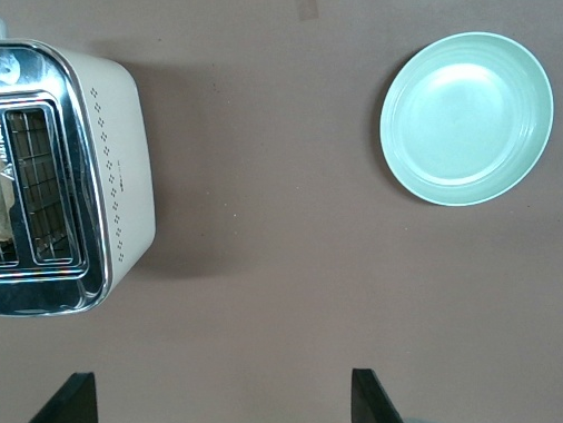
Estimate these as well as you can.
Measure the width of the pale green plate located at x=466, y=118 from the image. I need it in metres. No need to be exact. I'd estimate 0.20 metres.
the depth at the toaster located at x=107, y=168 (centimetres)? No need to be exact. 40 centimetres or so.
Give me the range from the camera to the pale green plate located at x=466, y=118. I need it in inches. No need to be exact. 20 inches or so.
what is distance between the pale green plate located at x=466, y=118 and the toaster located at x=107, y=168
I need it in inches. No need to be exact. The distance is about 16 inches.
